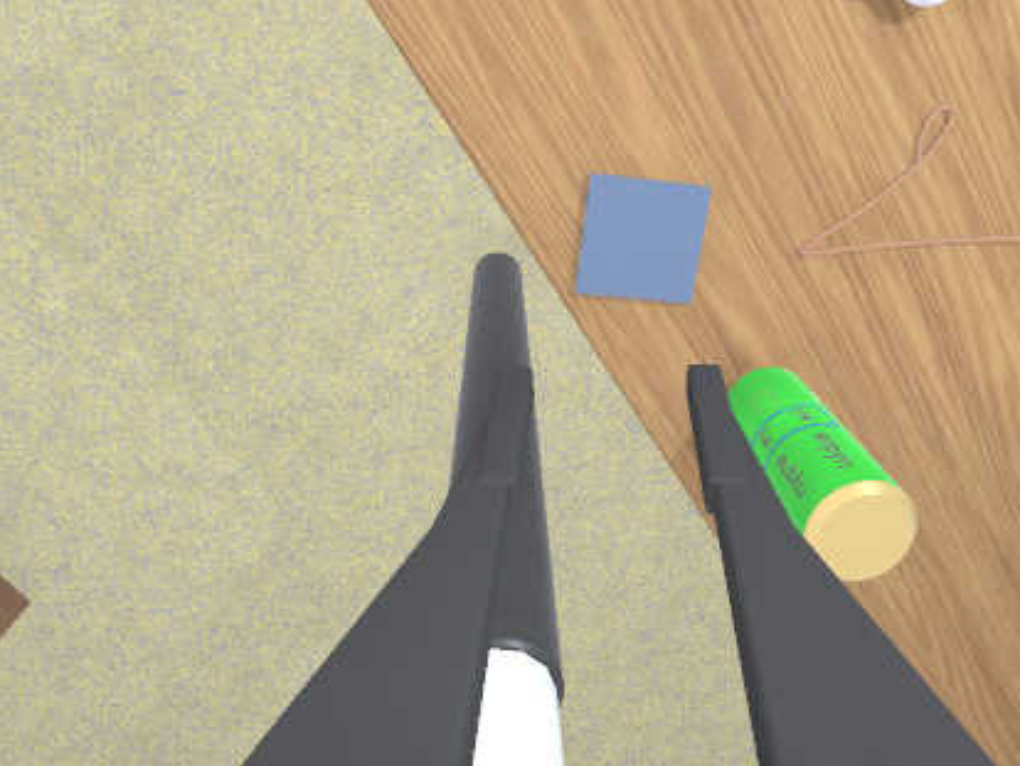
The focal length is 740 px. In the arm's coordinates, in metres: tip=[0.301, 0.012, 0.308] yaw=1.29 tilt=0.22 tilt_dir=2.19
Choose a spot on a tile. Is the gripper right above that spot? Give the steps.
Tile: pixel (641, 237)
Where the gripper would land: (537, 168)
Error right in the image ≈ 0.056 m
Error up in the image ≈ -0.039 m
Image right, in the arm's axes = (cos(yaw), sin(yaw)) = (cos(1.29), sin(1.29)) = (0.277, 0.961)
Image up, in the arm's axes = (-sin(yaw), cos(yaw)) = (-0.961, 0.277)
Move = error right × image right + error up × image up = 0.056 × (0.277, 0.961) + (-0.039) × (-0.961, 0.277) = (0.053, 0.043) m
Target = tip + move = (0.301, 0.012) + (0.053, 0.043) = (0.354, 0.055) m
Length of the move = √(0.053² + 0.043²) = 0.068 m
Lined up (within 0.02 m)? 0.068 ≥ 0.02, so no
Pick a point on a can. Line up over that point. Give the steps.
Can: pixel (824, 476)
Where the gripper would land: (537, 168)
Error right in the image ≈ 0.120 m
Error up in the image ≈ -0.128 m
Image right, in the arm's axes = (cos(yaw), sin(yaw)) = (cos(1.29), sin(1.29)) = (0.277, 0.961)
Image up, in the arm's axes = (-sin(yaw), cos(yaw)) = (-0.961, 0.277)
Move = error right × image right + error up × image up = 0.120 × (0.277, 0.961) + (-0.128) × (-0.961, 0.277) = (0.156, 0.080) m
Target = tip + move = (0.301, 0.012) + (0.156, 0.080) = (0.457, 0.092) m
Length of the move = √(0.156² + 0.080²) = 0.175 m
Lined up to begin with (within 0.02 m)? 0.175 ≥ 0.02, so no
